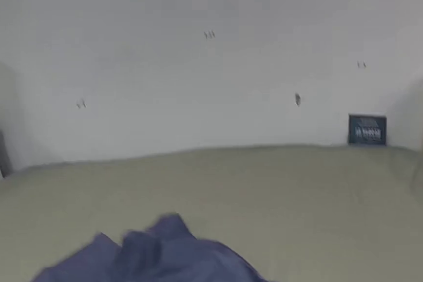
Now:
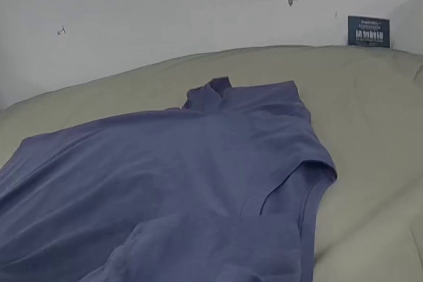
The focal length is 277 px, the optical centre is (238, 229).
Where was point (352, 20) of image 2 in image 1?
[352, 118]
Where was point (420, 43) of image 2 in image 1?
[414, 138]
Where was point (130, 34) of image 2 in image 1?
[146, 118]
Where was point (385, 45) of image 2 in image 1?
[382, 142]
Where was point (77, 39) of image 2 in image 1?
[95, 115]
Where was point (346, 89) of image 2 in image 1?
[351, 204]
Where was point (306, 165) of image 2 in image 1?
moved
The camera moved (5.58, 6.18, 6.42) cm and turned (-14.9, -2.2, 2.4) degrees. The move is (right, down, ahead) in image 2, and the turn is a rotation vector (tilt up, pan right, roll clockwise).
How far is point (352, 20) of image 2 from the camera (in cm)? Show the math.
Same point in image 1: (352, 118)
Lens distortion: too large to triangulate
Depth ~ 80.8 cm
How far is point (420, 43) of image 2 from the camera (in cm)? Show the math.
Same point in image 1: (414, 138)
Lens distortion: too large to triangulate
Depth ~ 81.0 cm
